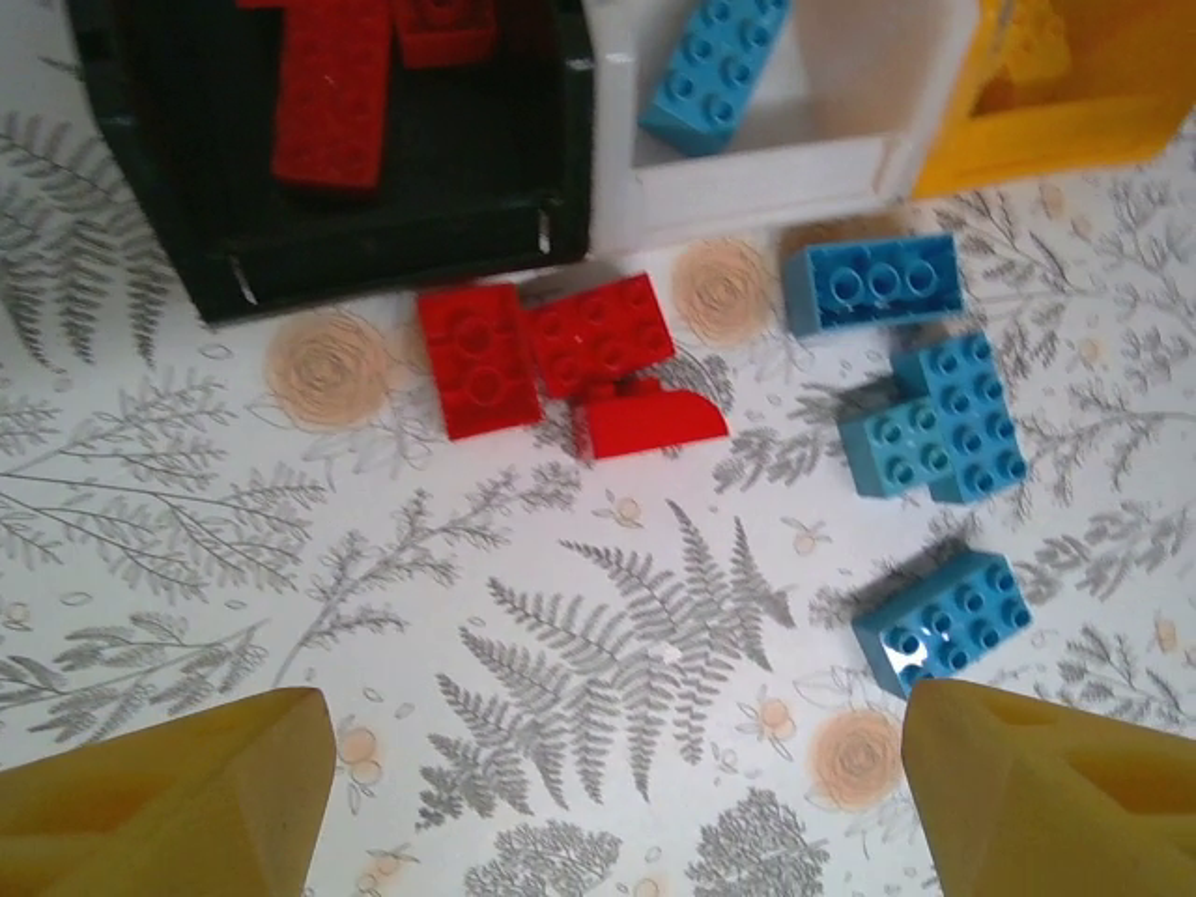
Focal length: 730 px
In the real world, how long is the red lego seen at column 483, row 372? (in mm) 48
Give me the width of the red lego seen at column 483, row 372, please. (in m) 0.031
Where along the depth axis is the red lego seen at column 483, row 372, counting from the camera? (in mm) 241
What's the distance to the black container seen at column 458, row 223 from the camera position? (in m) 0.217
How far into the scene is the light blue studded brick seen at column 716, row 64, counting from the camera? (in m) 0.257
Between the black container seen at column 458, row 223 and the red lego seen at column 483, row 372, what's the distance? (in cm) 4.9
